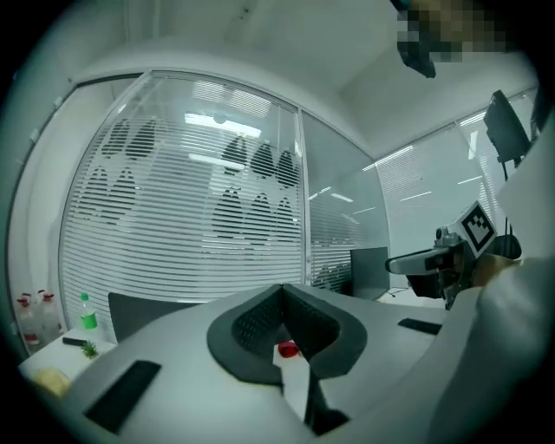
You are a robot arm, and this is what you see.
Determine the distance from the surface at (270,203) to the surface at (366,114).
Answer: 2324 millimetres
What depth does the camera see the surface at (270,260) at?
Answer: 613 millimetres
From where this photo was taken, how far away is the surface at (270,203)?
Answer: 670 millimetres
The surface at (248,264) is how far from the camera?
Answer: 560 millimetres
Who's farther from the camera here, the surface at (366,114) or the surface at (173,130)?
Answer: the surface at (366,114)
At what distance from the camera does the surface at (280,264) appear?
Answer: 630 millimetres
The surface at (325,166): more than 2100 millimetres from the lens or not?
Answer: no
